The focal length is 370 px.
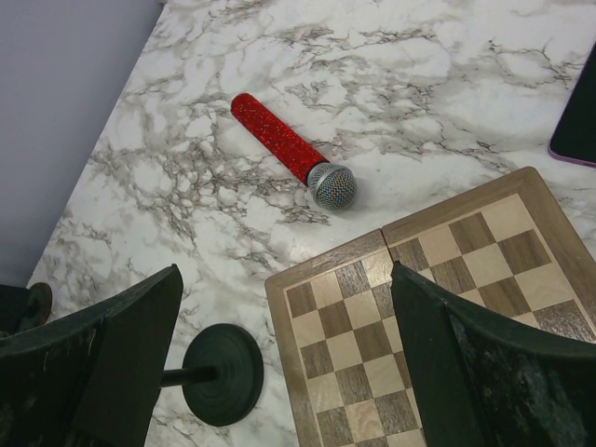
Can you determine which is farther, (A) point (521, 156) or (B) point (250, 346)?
(B) point (250, 346)

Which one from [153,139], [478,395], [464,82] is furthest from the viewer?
[153,139]

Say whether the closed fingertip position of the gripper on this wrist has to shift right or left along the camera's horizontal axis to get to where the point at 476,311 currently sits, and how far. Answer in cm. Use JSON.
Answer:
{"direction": "right", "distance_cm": 5.1}

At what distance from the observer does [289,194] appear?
0.459 meters

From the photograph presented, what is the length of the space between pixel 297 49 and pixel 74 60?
17.93 inches

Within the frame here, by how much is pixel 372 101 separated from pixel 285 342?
295 millimetres

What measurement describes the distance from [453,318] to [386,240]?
273 mm

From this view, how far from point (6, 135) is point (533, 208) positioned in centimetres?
79.6

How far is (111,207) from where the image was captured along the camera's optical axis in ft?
2.066

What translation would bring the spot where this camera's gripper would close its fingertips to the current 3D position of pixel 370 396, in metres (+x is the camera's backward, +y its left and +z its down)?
(-0.175, -0.068, 0.132)

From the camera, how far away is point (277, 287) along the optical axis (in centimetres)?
40.0

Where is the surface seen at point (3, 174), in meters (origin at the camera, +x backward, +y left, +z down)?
(-0.644, 0.530, -0.091)

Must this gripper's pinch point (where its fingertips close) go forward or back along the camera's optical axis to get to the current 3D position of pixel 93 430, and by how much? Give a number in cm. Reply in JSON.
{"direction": "back", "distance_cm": 6.2}

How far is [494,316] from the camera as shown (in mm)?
89

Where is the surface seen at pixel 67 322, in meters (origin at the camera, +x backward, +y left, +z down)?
(-0.092, 0.059, 0.025)

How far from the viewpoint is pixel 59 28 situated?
651 mm

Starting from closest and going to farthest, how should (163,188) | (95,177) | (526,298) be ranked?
(526,298)
(163,188)
(95,177)

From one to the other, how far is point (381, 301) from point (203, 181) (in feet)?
1.061

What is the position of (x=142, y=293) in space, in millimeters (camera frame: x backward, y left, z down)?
(-115, 50, 22)

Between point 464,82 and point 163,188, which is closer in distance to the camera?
point 464,82

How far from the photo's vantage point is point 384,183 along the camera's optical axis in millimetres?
403

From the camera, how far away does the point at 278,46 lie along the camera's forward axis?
0.546 metres

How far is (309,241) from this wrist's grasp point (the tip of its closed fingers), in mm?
277

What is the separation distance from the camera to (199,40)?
64.6 centimetres

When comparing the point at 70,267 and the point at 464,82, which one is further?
the point at 70,267

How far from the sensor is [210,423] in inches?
15.98

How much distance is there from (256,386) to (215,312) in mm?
110
